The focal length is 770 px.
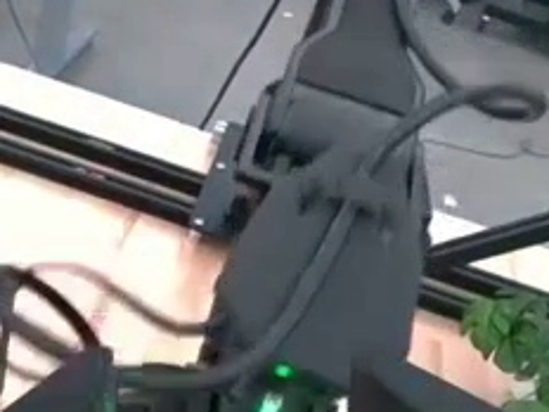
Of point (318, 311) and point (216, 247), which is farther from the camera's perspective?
point (216, 247)

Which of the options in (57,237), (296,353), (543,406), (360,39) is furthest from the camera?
(57,237)

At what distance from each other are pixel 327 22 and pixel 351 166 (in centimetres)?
12.7

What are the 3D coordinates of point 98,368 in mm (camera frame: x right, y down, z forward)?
(-22, 21, 94)

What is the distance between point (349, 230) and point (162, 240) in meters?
0.52

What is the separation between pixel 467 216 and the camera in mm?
2571

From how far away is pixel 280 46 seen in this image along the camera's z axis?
3.21 metres

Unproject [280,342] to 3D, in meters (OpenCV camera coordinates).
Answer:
(0.001, 0.043, 0.240)

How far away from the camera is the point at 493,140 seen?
303.1 cm

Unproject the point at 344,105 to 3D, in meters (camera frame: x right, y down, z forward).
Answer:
(0.028, -0.042, 0.338)

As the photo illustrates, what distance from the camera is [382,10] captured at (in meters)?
0.37

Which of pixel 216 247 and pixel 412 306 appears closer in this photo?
pixel 412 306

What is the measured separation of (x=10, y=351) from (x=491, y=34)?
11.901 ft

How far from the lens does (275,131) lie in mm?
328

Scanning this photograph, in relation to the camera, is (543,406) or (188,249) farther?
(188,249)

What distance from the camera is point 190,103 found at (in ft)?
8.68

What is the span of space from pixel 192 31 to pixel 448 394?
307.2 centimetres

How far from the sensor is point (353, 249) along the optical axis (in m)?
0.25

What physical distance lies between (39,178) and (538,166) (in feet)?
8.27

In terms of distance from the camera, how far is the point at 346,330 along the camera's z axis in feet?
0.81

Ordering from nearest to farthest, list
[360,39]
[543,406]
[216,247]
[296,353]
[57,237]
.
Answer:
[296,353], [360,39], [543,406], [57,237], [216,247]

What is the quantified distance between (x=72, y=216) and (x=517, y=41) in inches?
139.50

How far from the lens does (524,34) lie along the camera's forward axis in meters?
4.03
